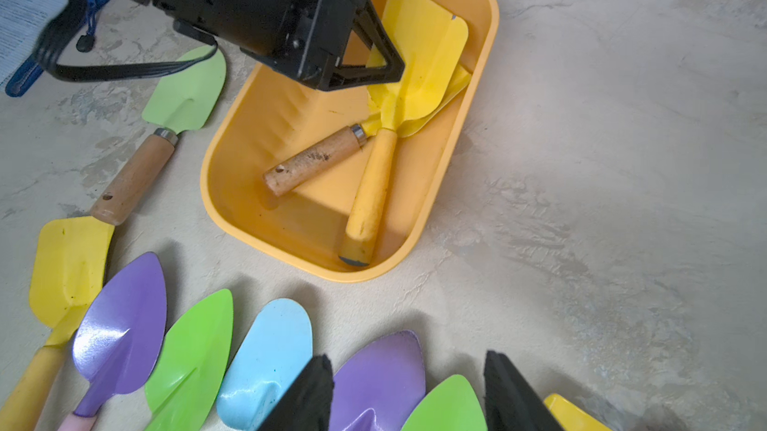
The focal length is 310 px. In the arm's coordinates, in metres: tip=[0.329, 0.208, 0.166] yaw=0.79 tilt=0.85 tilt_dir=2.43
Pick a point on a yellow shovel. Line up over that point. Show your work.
Yellow shovel: pixel (428, 34)
Going straight down, the gripper lands at: (420, 350)
Gap right in the image ≈ 0.010 m
Gap up in the image ≈ 0.222 m
Image right, in the arm's axes = (cos(yaw), sin(yaw)) = (cos(0.79), sin(0.79)) = (0.704, 0.710)
Image up, in the arm's axes = (-sin(yaw), cos(yaw)) = (-0.710, 0.704)
Move = gap right × image right + gap up × image up = 0.010 × (0.704, 0.710) + 0.222 × (-0.710, 0.704) = (-0.151, 0.163) m
Goal = tip + move = (0.329, 0.208) + (-0.151, 0.163) = (0.178, 0.371) m
Length of the move = √((-0.151)² + 0.163²) = 0.222 m
Lined up already (within 0.02 m)? 0.222 ≥ 0.02, so no
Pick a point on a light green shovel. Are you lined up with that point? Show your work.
Light green shovel: pixel (187, 92)
Going straight down, the gripper lands at: (420, 350)
Gap right in the image ≈ -0.243 m
Gap up in the image ≈ 0.225 m
Image right, in the arm's axes = (cos(yaw), sin(yaw)) = (cos(0.79), sin(0.79)) = (0.704, 0.710)
Image up, in the arm's axes = (-sin(yaw), cos(yaw)) = (-0.710, 0.704)
Move = gap right × image right + gap up × image up = -0.243 × (0.704, 0.710) + 0.225 × (-0.710, 0.704) = (-0.331, -0.014) m
Goal = tip + move = (0.329, 0.208) + (-0.331, -0.014) = (-0.002, 0.194) m
Length of the move = √((-0.331)² + (-0.014)²) = 0.331 m
Lined up (within 0.02 m)? 0.331 ≥ 0.02, so no
